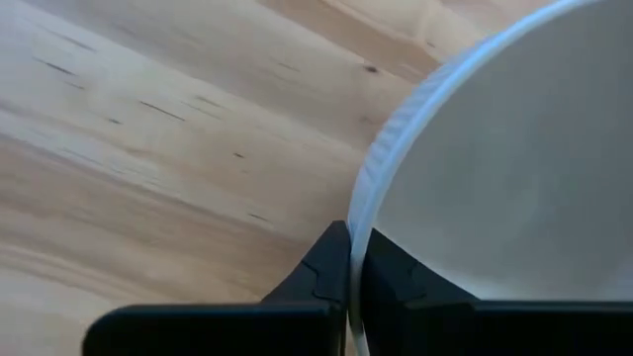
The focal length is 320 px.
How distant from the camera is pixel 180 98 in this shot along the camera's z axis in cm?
14.6

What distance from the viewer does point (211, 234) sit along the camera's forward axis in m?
0.161

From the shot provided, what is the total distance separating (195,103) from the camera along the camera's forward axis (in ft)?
0.484

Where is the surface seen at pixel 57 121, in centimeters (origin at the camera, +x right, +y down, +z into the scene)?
(-11.5, -2.5, 13.7)

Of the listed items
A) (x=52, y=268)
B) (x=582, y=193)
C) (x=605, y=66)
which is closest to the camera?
(x=605, y=66)

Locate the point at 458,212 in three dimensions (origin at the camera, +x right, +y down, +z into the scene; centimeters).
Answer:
(5.3, 1.3, 12.6)

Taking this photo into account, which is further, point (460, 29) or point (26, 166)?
point (460, 29)

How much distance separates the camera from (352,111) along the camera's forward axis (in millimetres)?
163

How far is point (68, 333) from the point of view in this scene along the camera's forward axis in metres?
0.155

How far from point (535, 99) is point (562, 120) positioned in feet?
0.052

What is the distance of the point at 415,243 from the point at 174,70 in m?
0.127

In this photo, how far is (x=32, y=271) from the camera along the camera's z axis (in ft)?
0.481

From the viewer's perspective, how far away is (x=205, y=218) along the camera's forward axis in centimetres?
15.9

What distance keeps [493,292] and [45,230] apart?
0.661 ft

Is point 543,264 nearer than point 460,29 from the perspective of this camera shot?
Yes

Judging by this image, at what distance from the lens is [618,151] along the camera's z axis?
0.121 metres

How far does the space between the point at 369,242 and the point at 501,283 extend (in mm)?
88
